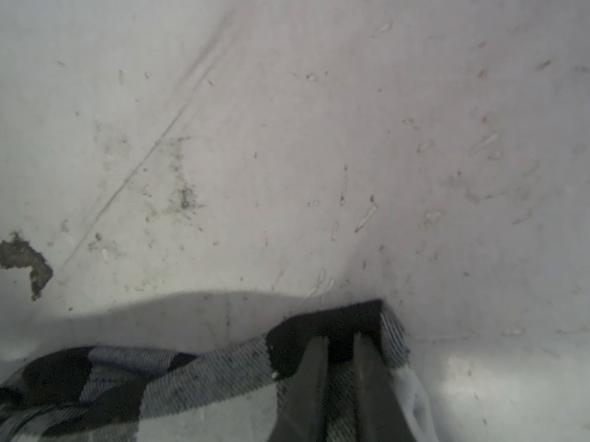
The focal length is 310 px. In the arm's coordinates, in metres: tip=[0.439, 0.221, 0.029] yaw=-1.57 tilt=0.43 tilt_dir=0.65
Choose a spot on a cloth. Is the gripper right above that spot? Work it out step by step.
Cloth: pixel (90, 404)
Going straight down, the gripper lands at: (335, 354)
Gap right in the image ≈ -0.090 m
Gap up in the image ≈ -0.030 m
Image right, in the arm's axes = (cos(yaw), sin(yaw)) = (cos(-1.57), sin(-1.57)) = (0.001, -1.000)
Image up, in the arm's axes = (-sin(yaw), cos(yaw)) = (1.000, 0.001)
Move = gap right · image right + gap up · image up = -0.090 · (0.001, -1.000) + (-0.030) · (1.000, 0.001) = (-0.030, 0.090) m
Target = tip + move = (0.439, 0.221) + (-0.030, 0.090) = (0.409, 0.311) m
Distance to move = √((-0.030)² + 0.090²) = 0.095 m
Lined up (within 0.02 m)? 0.095 ≥ 0.02, so no
